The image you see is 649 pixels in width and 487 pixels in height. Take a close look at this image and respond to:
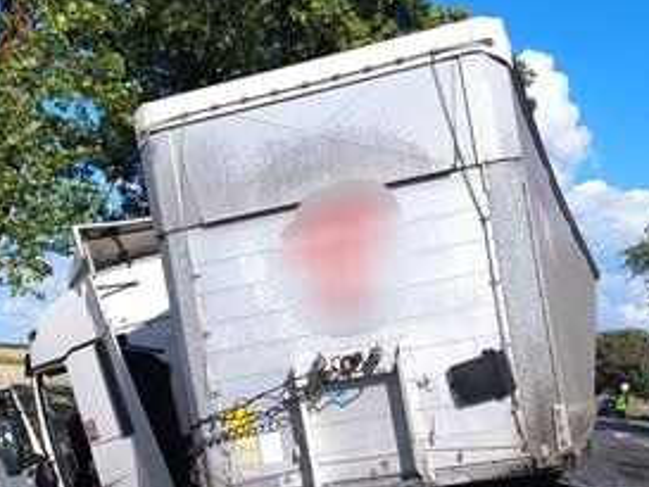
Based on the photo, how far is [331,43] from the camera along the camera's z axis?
14666mm

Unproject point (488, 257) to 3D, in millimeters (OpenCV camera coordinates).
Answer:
(1031, 94, 6677)

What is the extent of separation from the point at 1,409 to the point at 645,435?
1415 inches

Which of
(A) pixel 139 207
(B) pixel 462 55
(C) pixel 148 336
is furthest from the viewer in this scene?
(A) pixel 139 207

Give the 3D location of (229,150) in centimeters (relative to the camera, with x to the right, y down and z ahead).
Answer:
(-62, -59, 707)

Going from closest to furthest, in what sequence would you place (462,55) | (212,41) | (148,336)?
(462,55)
(148,336)
(212,41)

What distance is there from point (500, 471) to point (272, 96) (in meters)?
2.83

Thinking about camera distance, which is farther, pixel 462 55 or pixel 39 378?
pixel 39 378

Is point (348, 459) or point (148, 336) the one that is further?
point (148, 336)

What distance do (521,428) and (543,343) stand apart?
0.56m

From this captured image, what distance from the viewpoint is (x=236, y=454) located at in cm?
707

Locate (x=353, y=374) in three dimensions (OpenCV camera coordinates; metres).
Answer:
(0.18, 0.84, 6.80)

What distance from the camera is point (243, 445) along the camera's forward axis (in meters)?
7.06

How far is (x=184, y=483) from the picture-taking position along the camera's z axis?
9.24 meters

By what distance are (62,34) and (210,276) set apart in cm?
461

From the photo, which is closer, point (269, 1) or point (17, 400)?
point (17, 400)

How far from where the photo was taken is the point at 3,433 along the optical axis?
33.0 ft

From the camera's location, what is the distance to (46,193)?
10392mm

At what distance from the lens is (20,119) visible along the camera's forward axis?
1000cm

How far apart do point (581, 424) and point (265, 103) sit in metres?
3.55

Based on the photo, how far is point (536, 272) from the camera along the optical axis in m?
6.72

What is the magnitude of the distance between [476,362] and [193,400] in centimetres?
195

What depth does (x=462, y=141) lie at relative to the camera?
671 centimetres
